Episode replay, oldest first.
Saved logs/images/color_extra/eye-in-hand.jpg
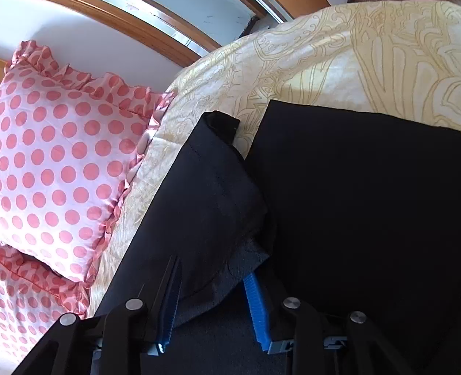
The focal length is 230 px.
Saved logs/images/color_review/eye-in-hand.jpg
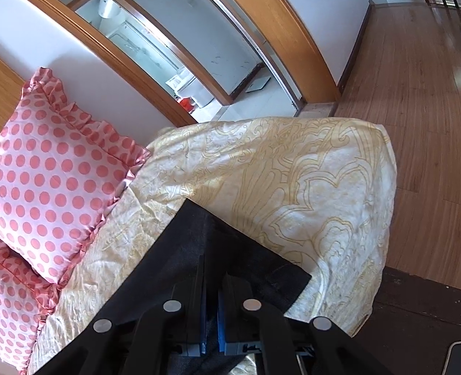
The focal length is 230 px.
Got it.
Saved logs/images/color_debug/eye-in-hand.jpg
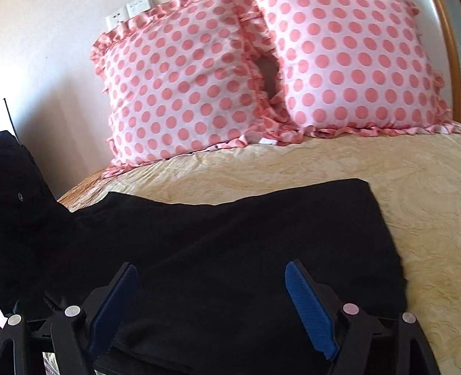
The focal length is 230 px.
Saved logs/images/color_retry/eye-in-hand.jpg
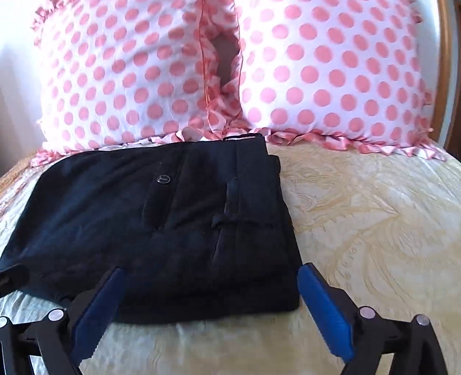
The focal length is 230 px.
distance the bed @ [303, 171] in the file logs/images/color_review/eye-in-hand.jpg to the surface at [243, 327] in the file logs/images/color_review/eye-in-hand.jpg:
5.5 inches
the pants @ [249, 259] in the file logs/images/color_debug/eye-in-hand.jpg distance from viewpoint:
6.7 inches
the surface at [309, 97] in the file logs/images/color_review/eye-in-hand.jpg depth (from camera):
56.4 inches
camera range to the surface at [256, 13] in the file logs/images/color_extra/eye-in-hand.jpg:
78.0 inches
